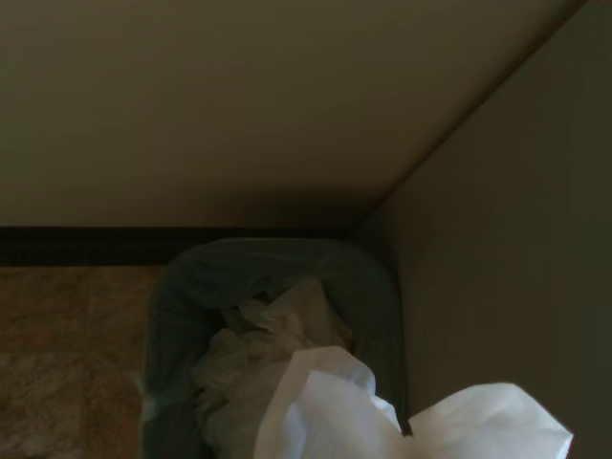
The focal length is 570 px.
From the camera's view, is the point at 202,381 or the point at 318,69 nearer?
the point at 318,69

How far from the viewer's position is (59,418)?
1040mm

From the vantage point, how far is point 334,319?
0.820 metres

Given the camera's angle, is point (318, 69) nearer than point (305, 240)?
Yes

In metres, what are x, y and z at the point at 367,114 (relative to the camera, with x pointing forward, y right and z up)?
(0.500, 0.047, 0.103)

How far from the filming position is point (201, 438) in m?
0.826

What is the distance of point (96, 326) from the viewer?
1.075 meters

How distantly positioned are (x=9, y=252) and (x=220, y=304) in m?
0.523

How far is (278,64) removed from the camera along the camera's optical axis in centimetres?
41.2

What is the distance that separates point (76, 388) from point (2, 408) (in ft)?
0.423

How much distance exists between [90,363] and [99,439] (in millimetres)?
136

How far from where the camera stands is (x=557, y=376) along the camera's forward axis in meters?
0.385

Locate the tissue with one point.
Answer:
(444, 426)

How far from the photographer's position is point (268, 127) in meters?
0.525

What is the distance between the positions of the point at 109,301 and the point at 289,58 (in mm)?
814

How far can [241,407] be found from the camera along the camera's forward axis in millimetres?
790

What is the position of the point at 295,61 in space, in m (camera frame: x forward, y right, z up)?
(0.410, -0.014, 0.122)

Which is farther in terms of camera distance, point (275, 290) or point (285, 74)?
point (275, 290)
